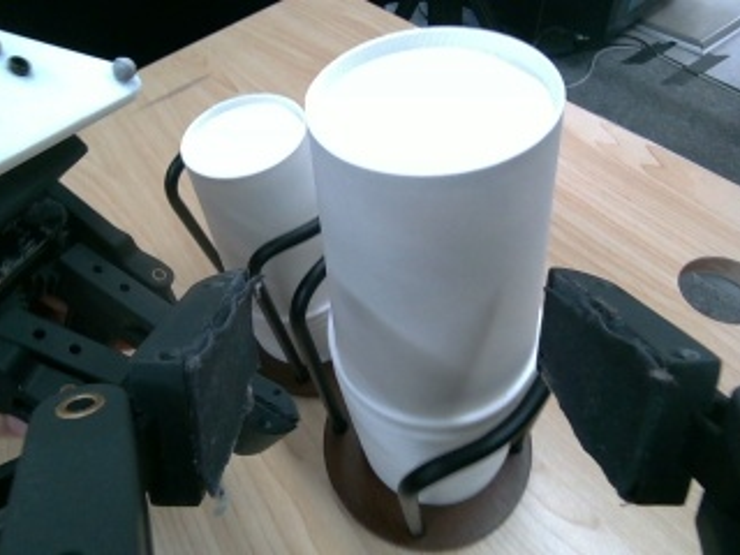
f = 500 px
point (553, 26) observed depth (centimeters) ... 163.0
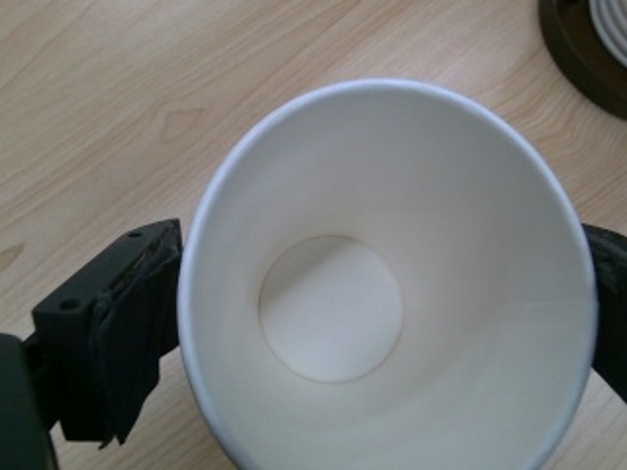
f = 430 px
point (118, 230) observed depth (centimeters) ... 16.1
